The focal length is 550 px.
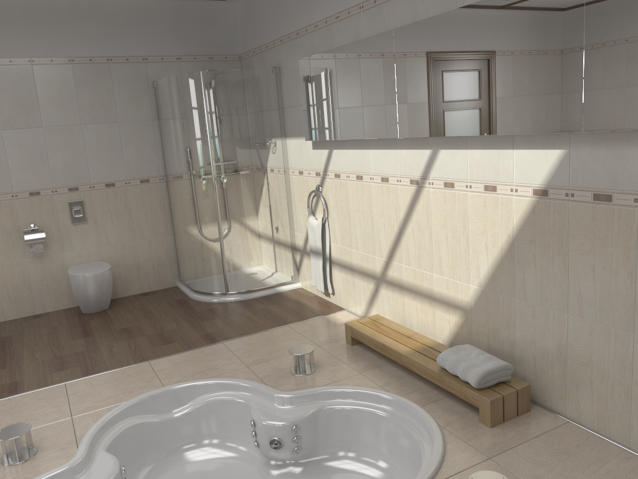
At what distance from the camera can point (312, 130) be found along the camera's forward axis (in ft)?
13.5

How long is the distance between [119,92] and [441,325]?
3.45 m

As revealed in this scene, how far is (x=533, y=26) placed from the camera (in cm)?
227

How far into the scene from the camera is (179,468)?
307cm

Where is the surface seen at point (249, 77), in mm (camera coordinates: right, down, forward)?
(-565, -1320, 4495)

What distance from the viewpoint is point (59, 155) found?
4704 millimetres

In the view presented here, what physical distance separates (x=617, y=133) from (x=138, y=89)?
4043mm

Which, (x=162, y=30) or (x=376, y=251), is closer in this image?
(x=376, y=251)

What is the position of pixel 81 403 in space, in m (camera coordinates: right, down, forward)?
(-1.32, 0.92, 3.08)

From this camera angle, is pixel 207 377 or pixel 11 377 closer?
pixel 207 377

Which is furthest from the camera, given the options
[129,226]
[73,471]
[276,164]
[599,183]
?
[129,226]

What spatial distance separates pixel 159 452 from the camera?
10.1 ft

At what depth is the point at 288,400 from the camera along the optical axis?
116 inches

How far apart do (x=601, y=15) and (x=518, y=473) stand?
1.76 metres

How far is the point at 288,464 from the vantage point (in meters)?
2.94

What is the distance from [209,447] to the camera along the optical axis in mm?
3172

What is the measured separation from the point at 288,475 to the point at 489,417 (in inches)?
43.5

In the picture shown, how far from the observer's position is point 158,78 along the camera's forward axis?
4993mm

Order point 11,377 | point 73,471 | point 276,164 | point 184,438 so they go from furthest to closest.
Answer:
point 276,164, point 11,377, point 184,438, point 73,471

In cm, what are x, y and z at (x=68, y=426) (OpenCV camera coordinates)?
(-129, 96, 284)

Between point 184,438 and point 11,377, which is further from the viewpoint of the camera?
point 11,377

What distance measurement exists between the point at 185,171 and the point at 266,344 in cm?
175

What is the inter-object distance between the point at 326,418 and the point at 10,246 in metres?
3.24
